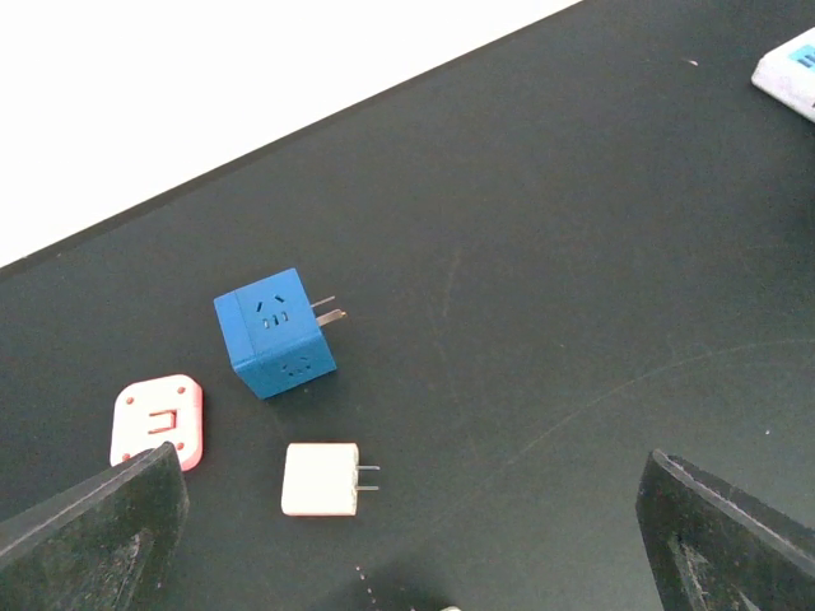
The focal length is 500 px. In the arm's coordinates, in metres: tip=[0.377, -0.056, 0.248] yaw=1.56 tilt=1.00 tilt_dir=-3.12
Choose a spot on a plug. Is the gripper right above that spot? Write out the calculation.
Plug: at (278, 350)
Spot straight below the gripper: (433, 574)
Gap right in the image ≈ -0.093 m
Gap up in the image ≈ 0.120 m
Image right, in the arm's axes = (cos(yaw), sin(yaw)) = (cos(1.56), sin(1.56)) = (0.011, 1.000)
Image up, in the arm's axes = (-sin(yaw), cos(yaw)) = (-1.000, 0.011)
Move = gap right × image right + gap up × image up = -0.093 × (0.011, 1.000) + 0.120 × (-1.000, 0.011) = (-0.121, -0.092) m
New position = tip + move = (0.377, -0.056) + (-0.121, -0.092) = (0.256, -0.148) m
Distance to move = √((-0.121)² + (-0.092)²) = 0.152 m
Lined up (within 0.02 m)? 0.152 ≥ 0.02, so no
